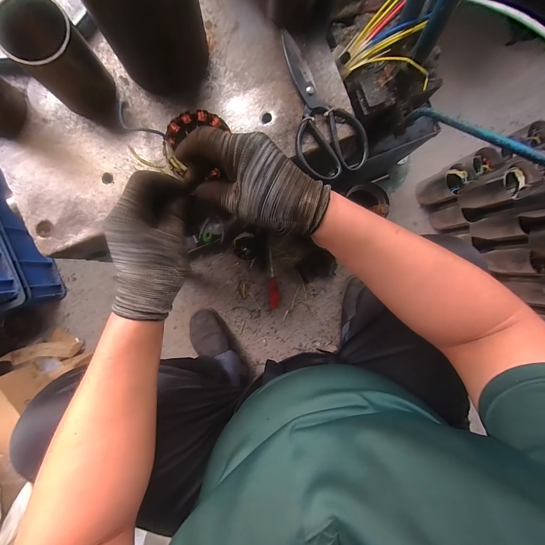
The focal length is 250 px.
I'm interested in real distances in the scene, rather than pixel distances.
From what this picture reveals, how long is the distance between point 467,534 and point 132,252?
31.7 cm

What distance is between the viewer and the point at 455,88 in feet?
2.98

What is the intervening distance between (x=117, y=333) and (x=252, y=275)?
563 millimetres

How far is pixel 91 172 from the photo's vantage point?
33.0 centimetres

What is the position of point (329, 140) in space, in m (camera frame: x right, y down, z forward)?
(0.080, -0.186, 0.357)

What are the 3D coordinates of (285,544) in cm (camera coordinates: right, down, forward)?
(1.0, 20.7, 19.3)

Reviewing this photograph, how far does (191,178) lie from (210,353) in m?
0.55

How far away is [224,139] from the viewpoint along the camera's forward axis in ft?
0.77

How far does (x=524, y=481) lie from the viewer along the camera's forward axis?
174 mm

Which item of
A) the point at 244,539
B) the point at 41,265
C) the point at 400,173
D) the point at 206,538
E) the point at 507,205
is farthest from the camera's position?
the point at 400,173

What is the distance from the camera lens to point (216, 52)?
0.34m

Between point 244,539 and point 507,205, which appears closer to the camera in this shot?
point 244,539

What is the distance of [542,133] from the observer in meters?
0.76

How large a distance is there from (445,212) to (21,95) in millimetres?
983

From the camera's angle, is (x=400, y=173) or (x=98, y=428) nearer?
(x=98, y=428)

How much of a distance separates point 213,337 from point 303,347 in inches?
11.57

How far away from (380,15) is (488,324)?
47.8 cm

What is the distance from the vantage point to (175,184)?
26.6 cm

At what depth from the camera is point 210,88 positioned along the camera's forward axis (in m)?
0.34

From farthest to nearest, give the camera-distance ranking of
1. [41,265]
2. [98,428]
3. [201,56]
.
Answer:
[41,265] > [201,56] > [98,428]

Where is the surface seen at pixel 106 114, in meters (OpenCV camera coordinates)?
(-0.211, -0.200, 0.322)

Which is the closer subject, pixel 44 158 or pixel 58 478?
pixel 58 478

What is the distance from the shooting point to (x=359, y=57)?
41.9 centimetres
